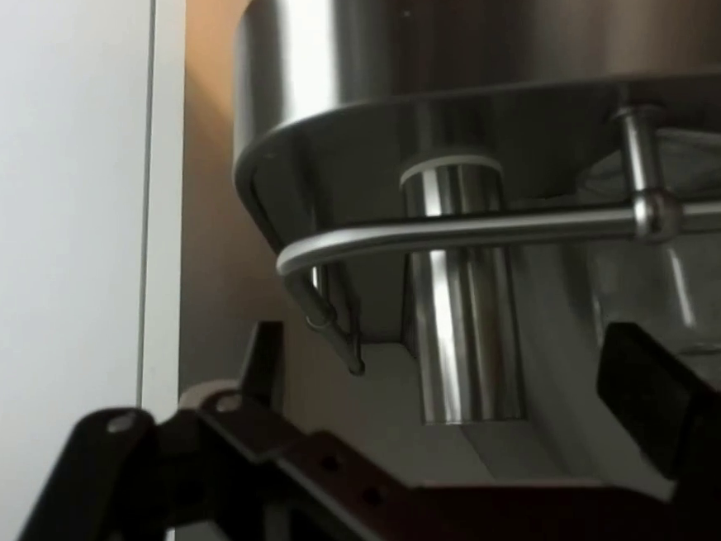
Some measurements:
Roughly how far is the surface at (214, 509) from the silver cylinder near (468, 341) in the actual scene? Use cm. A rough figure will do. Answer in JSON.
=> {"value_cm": 9}
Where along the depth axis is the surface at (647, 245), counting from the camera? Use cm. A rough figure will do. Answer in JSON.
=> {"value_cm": 17}
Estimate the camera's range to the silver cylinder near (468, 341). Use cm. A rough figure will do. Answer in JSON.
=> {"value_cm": 18}
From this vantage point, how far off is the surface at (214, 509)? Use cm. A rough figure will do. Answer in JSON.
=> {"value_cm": 12}
